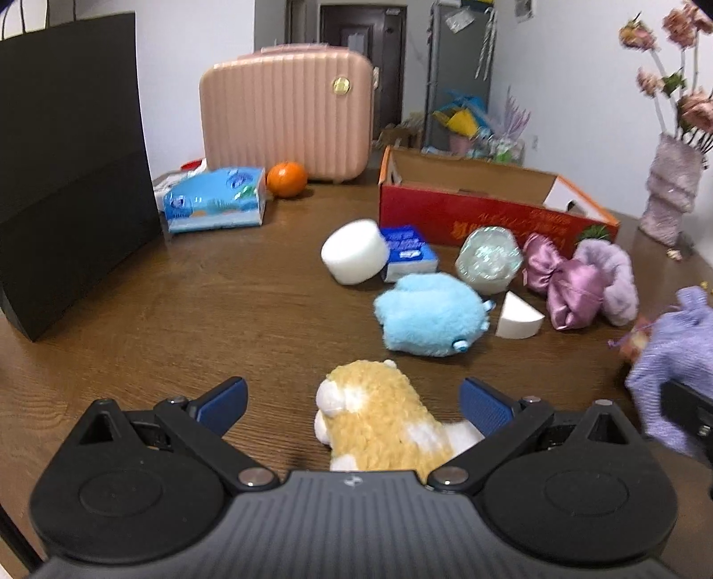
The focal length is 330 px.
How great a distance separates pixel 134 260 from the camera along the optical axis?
35.7 centimetres

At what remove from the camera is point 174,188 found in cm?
38.7

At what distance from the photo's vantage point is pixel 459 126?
7.651 feet

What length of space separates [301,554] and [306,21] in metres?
4.561

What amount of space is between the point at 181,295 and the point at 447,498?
316mm

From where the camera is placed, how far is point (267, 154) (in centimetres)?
53.0

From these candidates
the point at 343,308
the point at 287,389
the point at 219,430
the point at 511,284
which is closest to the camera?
the point at 219,430

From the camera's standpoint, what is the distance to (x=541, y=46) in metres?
1.307

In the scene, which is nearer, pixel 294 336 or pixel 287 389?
pixel 287 389

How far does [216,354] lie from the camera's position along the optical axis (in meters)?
0.244

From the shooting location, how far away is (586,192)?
1.126m

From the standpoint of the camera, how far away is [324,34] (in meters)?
3.529

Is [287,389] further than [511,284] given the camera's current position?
No

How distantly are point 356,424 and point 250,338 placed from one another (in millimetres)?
145

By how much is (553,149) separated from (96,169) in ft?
6.096

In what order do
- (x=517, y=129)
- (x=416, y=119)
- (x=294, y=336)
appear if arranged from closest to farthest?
(x=294, y=336)
(x=517, y=129)
(x=416, y=119)

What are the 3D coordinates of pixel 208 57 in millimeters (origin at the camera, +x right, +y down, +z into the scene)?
(-1217, -2002, 2034)

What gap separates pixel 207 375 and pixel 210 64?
2941 mm

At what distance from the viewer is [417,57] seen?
11.915 ft

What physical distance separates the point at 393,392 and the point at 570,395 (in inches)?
6.33

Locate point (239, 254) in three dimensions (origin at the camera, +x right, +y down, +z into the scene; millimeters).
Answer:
(-133, -50, 367)

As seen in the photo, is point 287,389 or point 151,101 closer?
point 287,389

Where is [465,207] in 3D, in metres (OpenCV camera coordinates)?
(0.125, -0.103, 0.356)
